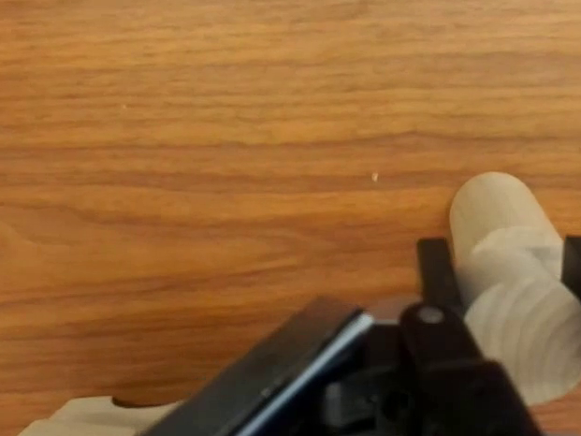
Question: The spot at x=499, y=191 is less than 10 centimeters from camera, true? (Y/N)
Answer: N

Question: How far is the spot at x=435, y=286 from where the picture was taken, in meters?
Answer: Depth: 0.137 meters.

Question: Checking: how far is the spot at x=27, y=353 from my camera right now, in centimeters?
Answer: The depth is 26.3 centimeters.

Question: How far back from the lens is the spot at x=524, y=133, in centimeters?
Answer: I'd say 23.2 centimeters.

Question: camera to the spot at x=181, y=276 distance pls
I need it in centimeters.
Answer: About 25.3 centimeters.

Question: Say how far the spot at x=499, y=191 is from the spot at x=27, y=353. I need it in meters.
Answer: I get 0.176 meters.

